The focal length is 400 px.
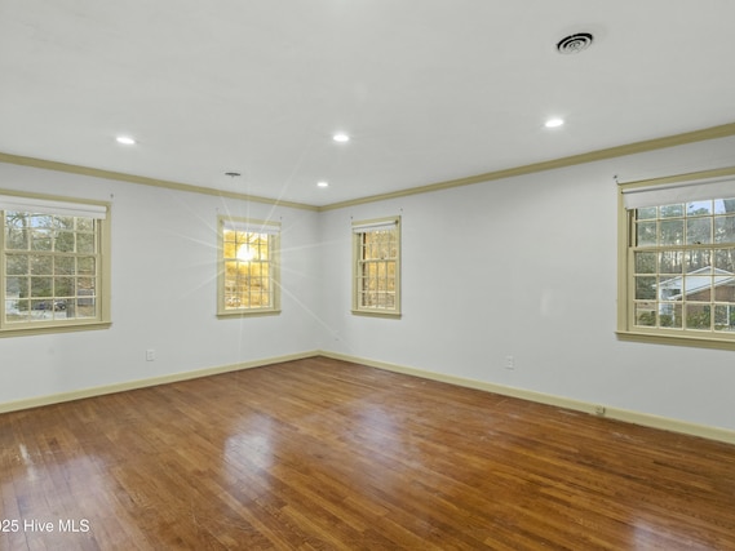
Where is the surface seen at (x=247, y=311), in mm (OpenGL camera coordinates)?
(-1754, -531, -5998)

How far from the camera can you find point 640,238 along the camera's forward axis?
3696 millimetres

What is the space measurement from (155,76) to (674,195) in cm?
410

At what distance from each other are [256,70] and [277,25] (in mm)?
481

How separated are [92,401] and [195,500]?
2759 mm

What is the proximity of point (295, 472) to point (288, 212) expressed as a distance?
14.7ft

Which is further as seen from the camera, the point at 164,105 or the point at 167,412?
the point at 167,412

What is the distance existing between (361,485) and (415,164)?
3.18 meters

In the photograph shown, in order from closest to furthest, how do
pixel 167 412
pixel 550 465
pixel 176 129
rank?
pixel 550 465 < pixel 176 129 < pixel 167 412

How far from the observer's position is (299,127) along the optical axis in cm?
333

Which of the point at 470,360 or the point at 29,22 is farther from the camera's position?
the point at 470,360

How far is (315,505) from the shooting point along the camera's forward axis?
2.40 meters

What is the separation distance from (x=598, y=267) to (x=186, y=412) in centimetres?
432

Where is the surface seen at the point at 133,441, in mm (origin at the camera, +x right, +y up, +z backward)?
(-1906, -1363, -3383)

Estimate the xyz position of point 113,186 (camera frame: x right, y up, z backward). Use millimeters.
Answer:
(-2960, 1040, -4836)

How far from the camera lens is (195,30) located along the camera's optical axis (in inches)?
80.8

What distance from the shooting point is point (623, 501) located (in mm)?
2352

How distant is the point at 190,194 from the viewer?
5.47 m

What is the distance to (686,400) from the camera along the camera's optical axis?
3346 mm

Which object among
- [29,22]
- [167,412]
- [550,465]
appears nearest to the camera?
[29,22]

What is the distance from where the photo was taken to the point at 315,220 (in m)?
6.94

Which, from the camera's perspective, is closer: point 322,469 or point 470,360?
point 322,469

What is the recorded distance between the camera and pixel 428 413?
3.96 m
